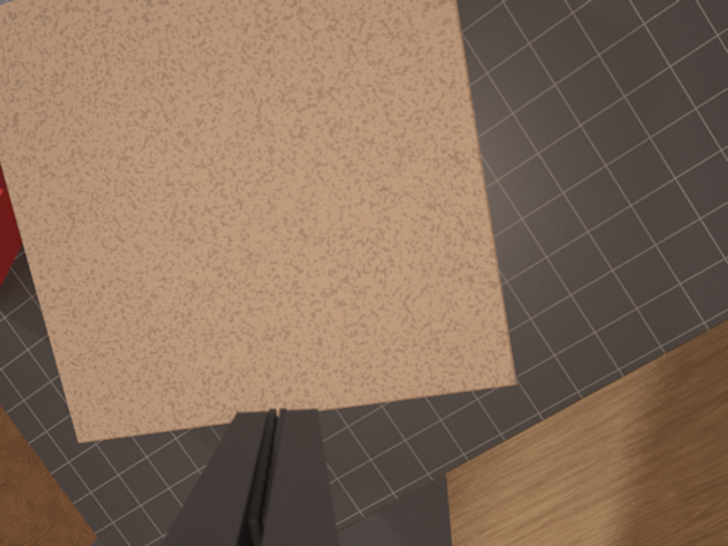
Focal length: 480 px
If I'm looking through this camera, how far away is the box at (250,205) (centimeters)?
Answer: 17.6 cm.
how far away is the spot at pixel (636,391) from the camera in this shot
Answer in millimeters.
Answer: 823 mm.
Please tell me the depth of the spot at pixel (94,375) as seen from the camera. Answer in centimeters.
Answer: 19.4 cm.
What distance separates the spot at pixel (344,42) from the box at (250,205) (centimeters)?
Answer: 6.5 cm.
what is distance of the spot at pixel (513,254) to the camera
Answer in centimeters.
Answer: 21.1 cm.
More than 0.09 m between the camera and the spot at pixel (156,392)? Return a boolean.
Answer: True
